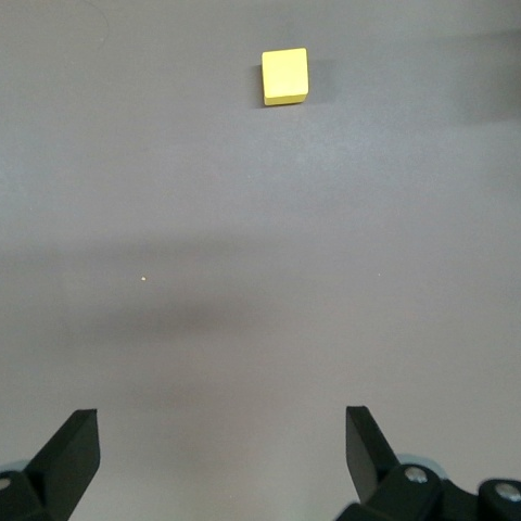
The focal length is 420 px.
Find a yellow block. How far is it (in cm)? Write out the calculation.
Position in the image: (284, 67)
Edge pixels: (262, 78), (307, 75)
Apparent size = sqrt((307 - 262)^2 + (78 - 75)^2) = 45 px
Real size ≈ 5.0 cm
Depth = focal length * real size / apparent size = 420 * 5.0 / 45 = 46.7 cm
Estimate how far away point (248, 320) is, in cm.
56.7
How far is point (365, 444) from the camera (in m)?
0.122
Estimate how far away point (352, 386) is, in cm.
58.0
